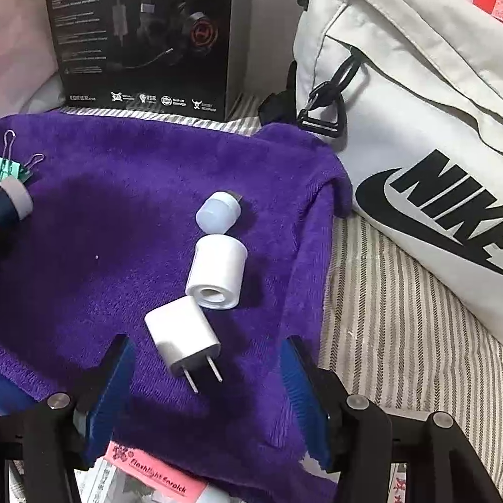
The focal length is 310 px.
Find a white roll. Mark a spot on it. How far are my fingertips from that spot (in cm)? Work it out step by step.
Where the fingertips would meet: pixel (210, 347), depth ≈ 12.9 cm
White roll: pixel (219, 260), depth ≈ 15.8 cm
Ahead = object depth - fingertip depth = 15.8 - 12.9 = 2.9 cm
Right of the fingertips ≈ 0.5 cm
Down from the fingertips ≈ -3.8 cm
Total distance = sqrt(ahead^2 + right^2 + down^2) = sqrt(2.9^2 + 0.5^2 + (-3.8)^2) = 4.8 cm
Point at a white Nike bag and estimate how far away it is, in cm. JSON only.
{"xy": [435, 89], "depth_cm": 12.9}
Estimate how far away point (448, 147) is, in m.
0.128
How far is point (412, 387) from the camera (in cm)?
14.6
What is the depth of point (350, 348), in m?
0.163
